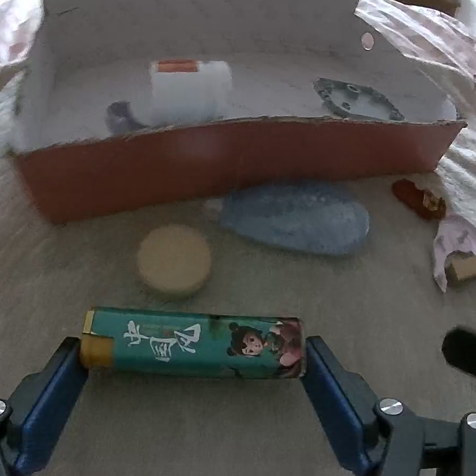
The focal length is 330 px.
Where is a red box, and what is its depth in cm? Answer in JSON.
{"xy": [238, 172], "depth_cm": 15.2}
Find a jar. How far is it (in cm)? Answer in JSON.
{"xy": [191, 94], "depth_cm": 16.0}
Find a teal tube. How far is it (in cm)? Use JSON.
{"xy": [194, 349], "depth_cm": 10.7}
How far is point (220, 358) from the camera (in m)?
0.106
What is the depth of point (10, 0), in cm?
32.8
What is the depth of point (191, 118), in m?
0.169
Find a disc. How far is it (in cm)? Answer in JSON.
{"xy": [175, 259], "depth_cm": 13.5}
